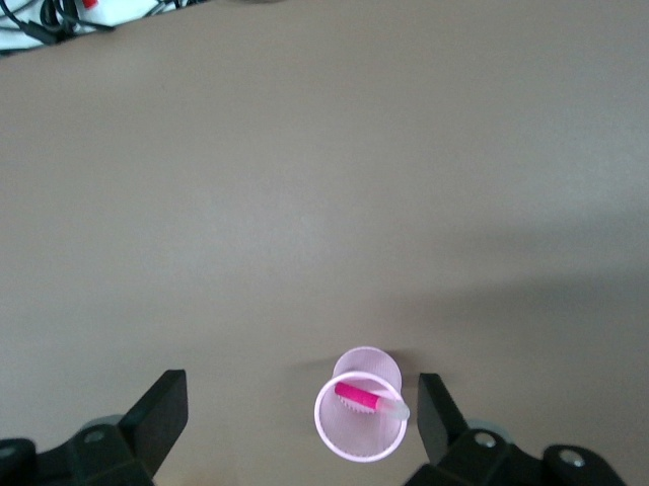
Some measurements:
> do i go right to grab the pink marker?
yes
> How far should the end effector advance along its axis to be level with the pink marker? (Unit: centimetres)
21.0 cm
